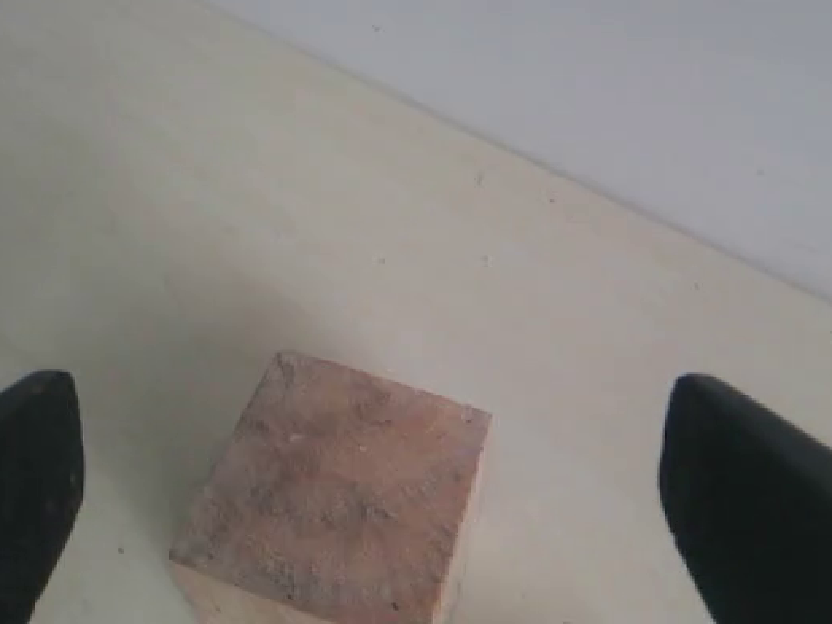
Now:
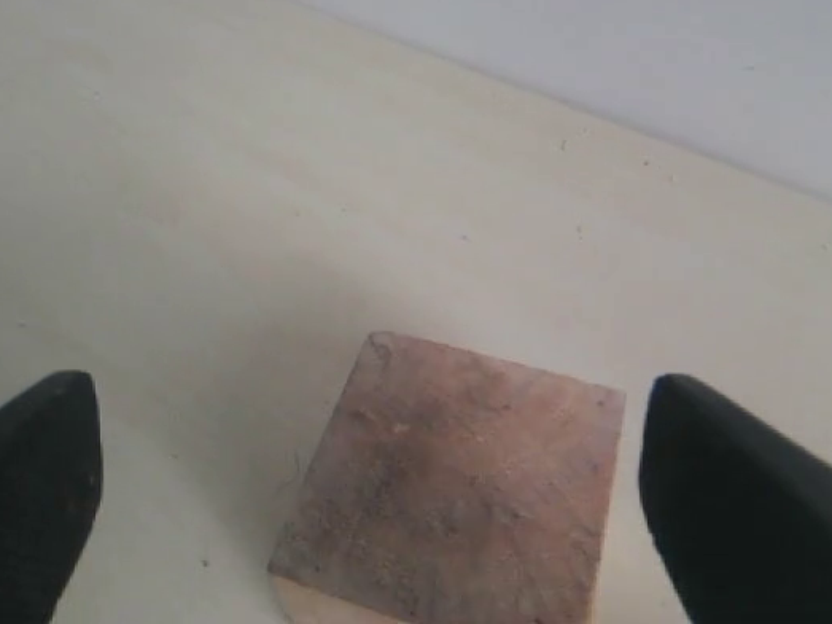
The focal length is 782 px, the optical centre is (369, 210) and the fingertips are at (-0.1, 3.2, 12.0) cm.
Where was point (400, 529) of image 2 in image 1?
[286, 525]
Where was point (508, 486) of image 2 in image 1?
[382, 490]
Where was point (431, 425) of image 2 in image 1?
[323, 436]
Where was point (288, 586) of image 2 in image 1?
[186, 572]
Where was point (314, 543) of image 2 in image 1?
[211, 535]
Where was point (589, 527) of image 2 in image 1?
[446, 528]
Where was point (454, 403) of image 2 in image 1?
[344, 417]
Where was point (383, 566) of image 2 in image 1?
[269, 556]
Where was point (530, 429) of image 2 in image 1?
[406, 441]
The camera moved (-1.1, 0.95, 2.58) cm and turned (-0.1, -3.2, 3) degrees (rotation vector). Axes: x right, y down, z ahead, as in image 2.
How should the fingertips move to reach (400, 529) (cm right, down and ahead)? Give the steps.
Match in image 1: (286, 525)
Lens distortion: small
With the camera's turn undone = (286, 525) rotated by (0.1, 3.2, -3) degrees = (346, 525)
Shift in x = 346 - 400 = -54 px
Pixels from centre = 346 - 369 = -23 px
Depth = (focal length * move right - pixels from centre * move ahead) / shift = (782 * (-1.1) - (-23) * 2.58) / (-54) = (-860.2 - (-59.34)) / (-54) = -800.86 / (-54) = 14.8 cm
Right of the camera = (x - centre x) * depth / focal length = (400 - 369) * 14.8 / 782 = 0.6 cm
Down from the camera = (y - centre y) * depth / focal length = (529 - 210) * 14.8 / 782 = 6.0 cm
From the fingertips = (right, down, depth) - fingertips = (0.6, 6.0, 14.8) - (-0.1, 3.2, 12.0) = (0.7, 2.8, 2.8) cm
Is that point where the fingertips would close? no
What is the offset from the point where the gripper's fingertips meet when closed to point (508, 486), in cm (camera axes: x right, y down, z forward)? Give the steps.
Match in image 1: (382, 490)
Lens distortion: small
With the camera's turn undone = (382, 490) rotated by (0.1, 3.2, -3) degrees = (440, 487)
Shift in x = 440 - 508 = -68 px
Pixels from centre = 440 - 369 = 71 px
Depth = (focal length * move right - pixels from centre * move ahead) / shift = (782 * (-1.1) - 71 * 2.58) / (-68) = (-860.2 - 183.18) / (-68) = -1043.38 / (-68) = 15.3 cm
Right of the camera = (x - centre x) * depth / focal length = (508 - 369) * 15.3 / 782 = 2.7 cm
Down from the camera = (y - centre y) * depth / focal length = (486 - 210) * 15.3 / 782 = 5.4 cm
From the fingertips = (right, down, depth) - fingertips = (2.7, 5.4, 15.3) - (-0.1, 3.2, 12.0) = (2.8, 2.2, 3.3) cm
Is that point where the fingertips would close? no
